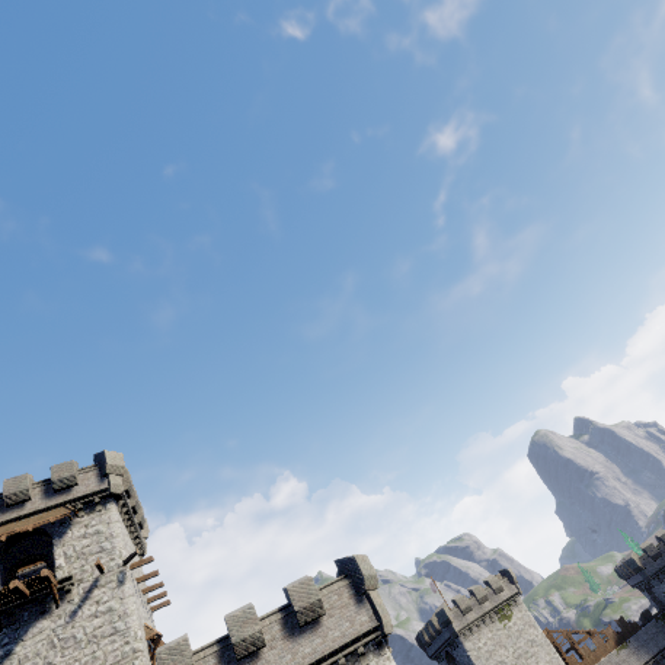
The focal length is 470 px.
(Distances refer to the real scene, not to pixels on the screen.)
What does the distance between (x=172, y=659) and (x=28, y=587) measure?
11.8 meters

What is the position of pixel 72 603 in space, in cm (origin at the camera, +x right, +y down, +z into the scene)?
(-1445, 1543, 2714)

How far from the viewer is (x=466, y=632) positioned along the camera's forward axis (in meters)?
50.6

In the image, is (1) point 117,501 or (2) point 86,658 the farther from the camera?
(1) point 117,501

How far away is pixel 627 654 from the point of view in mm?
49947

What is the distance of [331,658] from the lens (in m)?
21.0

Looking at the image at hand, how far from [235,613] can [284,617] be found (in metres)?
2.35

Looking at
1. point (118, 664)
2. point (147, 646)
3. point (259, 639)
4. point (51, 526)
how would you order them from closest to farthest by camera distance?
point (259, 639) → point (118, 664) → point (147, 646) → point (51, 526)

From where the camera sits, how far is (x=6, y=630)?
26.0 metres

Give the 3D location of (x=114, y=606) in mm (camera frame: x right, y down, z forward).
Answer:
(-12191, 15740, 27153)

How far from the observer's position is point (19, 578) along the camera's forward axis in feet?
115

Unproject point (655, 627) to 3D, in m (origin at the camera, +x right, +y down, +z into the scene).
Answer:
(39.42, 36.00, 51.10)

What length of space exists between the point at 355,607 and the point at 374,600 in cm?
101

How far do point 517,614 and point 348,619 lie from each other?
4202cm

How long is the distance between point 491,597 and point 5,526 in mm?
49792

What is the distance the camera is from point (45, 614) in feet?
87.4

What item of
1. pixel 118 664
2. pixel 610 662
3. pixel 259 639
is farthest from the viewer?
pixel 610 662

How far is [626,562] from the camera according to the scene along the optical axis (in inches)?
2152

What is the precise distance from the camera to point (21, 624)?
86.1 feet

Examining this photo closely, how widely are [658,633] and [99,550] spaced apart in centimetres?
6192

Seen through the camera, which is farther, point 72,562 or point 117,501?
point 117,501

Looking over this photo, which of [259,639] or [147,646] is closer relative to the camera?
[259,639]

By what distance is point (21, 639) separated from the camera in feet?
84.4
